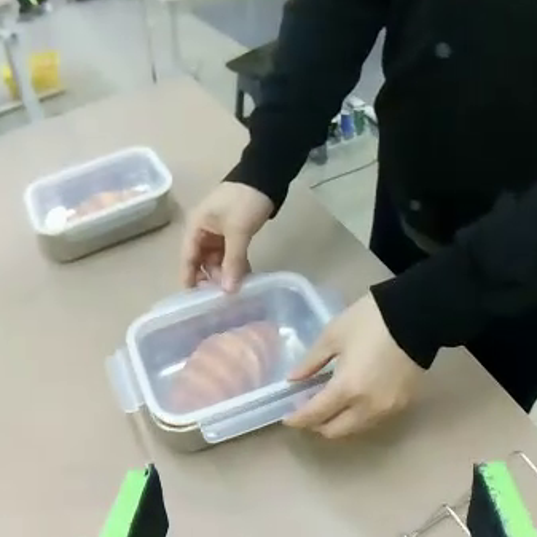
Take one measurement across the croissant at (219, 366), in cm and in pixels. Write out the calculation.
Real size ≈ 10.9 cm
Endpoints: (174, 382), (279, 347)
Apparent size = √((279 - 174)² + (382 - 347)²) = 111 px
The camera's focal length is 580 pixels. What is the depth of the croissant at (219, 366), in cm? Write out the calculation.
Depth = focal length · real size / apparent size = 580 · 10.9 / 111 = 57.0 cm
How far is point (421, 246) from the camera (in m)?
0.749
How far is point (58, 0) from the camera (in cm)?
436.1
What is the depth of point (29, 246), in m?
0.748
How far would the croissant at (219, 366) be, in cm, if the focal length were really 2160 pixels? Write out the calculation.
Depth = focal length · real size / apparent size = 2160 · 10.9 / 111 = 212.1 cm
